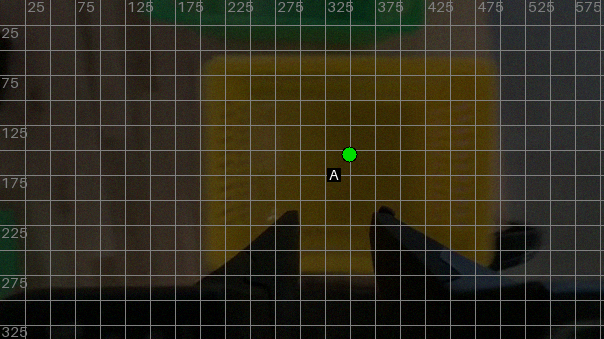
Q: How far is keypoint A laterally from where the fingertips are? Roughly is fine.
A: Right: 2 cm.
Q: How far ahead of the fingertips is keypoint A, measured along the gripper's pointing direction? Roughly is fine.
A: 12 cm.
